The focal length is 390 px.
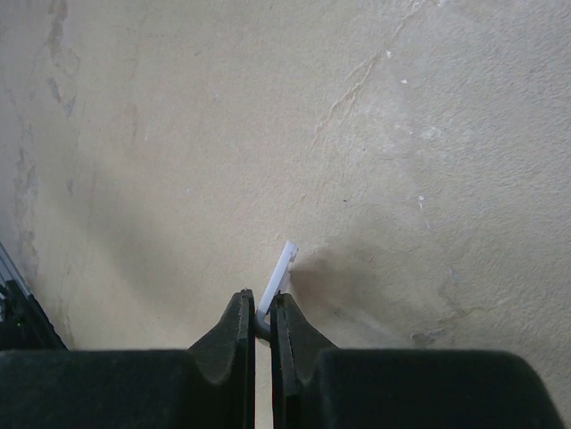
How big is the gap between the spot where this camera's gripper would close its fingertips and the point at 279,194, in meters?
0.05

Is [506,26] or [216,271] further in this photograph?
[216,271]

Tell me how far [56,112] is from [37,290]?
23.3cm

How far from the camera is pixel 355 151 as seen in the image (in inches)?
5.97

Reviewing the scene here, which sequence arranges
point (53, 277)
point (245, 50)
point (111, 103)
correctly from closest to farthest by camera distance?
1. point (245, 50)
2. point (111, 103)
3. point (53, 277)

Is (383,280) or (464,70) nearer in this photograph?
(464,70)

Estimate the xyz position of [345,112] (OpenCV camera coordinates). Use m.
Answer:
(0.023, -0.040, 0.153)

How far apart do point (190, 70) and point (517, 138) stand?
0.552 ft

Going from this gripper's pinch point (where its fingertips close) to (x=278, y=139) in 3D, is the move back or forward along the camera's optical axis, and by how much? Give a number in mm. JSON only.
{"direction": "forward", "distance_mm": 30}

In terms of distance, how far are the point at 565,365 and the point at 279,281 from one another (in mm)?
90

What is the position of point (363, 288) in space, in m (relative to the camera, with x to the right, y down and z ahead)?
(0.031, 0.029, 0.155)

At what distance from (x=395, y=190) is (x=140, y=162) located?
7.29 inches

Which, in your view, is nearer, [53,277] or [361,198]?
[361,198]

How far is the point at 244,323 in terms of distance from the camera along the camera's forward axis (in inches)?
3.92

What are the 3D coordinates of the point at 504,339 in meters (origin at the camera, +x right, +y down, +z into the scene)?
(0.069, 0.039, 0.123)

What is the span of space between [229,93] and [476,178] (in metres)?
0.12

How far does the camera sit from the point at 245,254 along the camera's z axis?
0.20 meters

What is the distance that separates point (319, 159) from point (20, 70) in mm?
428

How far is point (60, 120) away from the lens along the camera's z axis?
35.5 cm

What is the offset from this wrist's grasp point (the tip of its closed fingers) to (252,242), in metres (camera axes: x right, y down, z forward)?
(-0.009, -0.014, 0.048)

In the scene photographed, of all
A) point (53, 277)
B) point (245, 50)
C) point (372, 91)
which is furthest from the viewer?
point (53, 277)

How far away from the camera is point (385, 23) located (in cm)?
13.9

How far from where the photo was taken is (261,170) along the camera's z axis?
18.6cm

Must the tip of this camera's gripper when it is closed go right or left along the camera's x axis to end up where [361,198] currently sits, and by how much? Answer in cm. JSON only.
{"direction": "right", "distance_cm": 3.7}

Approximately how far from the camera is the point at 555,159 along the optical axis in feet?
0.36

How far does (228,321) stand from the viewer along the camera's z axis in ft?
0.33

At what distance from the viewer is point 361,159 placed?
0.494ft
